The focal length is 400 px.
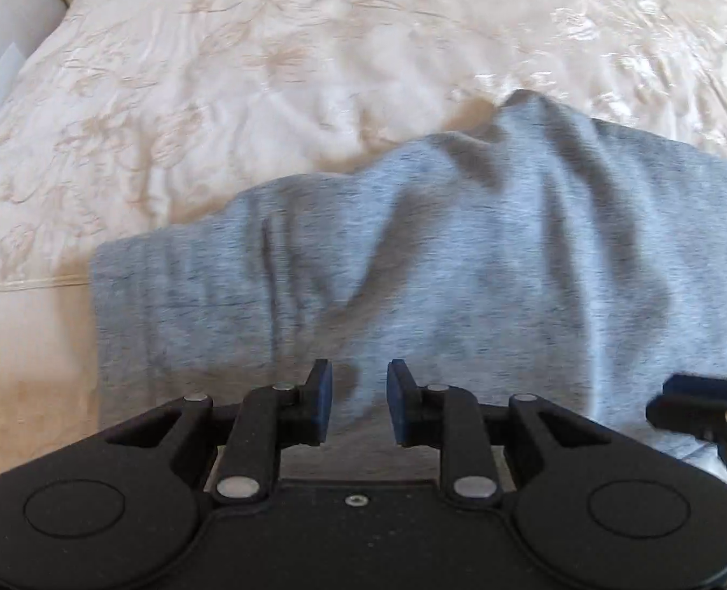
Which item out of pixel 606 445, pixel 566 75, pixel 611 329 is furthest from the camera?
pixel 566 75

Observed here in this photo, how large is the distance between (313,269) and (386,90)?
187 mm

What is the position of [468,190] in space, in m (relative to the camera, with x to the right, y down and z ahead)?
(0.066, -0.066, 0.241)

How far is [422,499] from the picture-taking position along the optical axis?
2.35 inches

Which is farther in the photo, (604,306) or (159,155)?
(159,155)

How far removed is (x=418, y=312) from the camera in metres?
0.219

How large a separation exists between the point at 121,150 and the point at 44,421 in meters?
0.247

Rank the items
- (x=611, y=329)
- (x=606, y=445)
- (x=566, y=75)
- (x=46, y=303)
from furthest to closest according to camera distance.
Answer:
(x=566, y=75)
(x=46, y=303)
(x=611, y=329)
(x=606, y=445)

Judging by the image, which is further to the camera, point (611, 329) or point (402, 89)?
point (402, 89)

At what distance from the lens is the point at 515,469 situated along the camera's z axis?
84 millimetres

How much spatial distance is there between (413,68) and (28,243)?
399 mm

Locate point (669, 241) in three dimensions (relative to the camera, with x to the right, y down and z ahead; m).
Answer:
(0.224, -0.038, 0.230)

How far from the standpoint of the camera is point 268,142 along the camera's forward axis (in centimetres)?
29.8

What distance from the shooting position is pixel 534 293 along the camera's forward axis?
0.742 ft

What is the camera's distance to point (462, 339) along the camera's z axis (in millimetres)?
220

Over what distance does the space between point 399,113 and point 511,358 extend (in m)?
0.210

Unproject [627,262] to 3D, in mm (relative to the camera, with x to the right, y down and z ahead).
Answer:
(179, -21, 230)

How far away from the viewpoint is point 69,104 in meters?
0.330

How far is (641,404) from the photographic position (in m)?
0.201

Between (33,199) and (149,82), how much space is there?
0.171 metres

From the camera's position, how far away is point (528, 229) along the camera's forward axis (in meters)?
0.238

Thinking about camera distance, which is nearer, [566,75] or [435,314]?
[435,314]

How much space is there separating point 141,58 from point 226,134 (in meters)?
0.195
